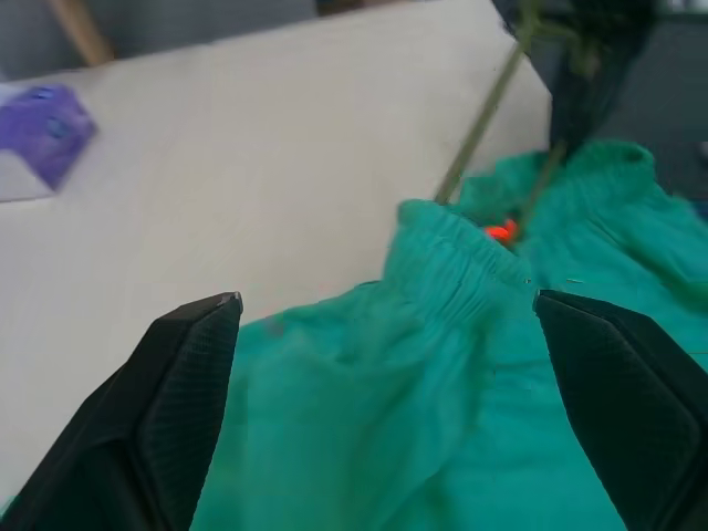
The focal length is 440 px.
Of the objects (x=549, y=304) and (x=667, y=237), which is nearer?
(x=549, y=304)

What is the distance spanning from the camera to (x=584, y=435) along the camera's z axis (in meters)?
0.084

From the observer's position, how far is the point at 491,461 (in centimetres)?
16.1

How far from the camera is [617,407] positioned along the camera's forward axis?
7.3cm

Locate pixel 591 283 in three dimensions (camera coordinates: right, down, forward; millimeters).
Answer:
(124, 9, 229)

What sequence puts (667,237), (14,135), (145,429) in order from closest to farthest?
(145,429) < (667,237) < (14,135)

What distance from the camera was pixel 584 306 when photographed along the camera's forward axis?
0.284ft

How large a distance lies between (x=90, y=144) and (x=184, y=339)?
0.550 m

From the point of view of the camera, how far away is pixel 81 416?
61 mm

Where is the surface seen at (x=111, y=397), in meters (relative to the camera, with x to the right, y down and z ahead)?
(-0.034, 0.018, 0.061)

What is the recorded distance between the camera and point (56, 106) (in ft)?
1.577

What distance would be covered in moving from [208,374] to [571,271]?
0.212 m

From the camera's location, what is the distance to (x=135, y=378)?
0.064m

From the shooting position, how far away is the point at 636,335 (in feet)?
0.237

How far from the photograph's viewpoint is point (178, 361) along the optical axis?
68 millimetres

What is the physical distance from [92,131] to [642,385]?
0.613 meters

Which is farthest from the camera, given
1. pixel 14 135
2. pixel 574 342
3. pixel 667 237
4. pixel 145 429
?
pixel 14 135

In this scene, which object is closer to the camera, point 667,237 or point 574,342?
point 574,342

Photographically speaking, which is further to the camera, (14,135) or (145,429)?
(14,135)

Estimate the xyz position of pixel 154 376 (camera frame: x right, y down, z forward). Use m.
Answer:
(-0.030, 0.016, 0.064)

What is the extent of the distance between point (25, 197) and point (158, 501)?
1.730 ft

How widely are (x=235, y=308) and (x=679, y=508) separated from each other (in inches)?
3.36
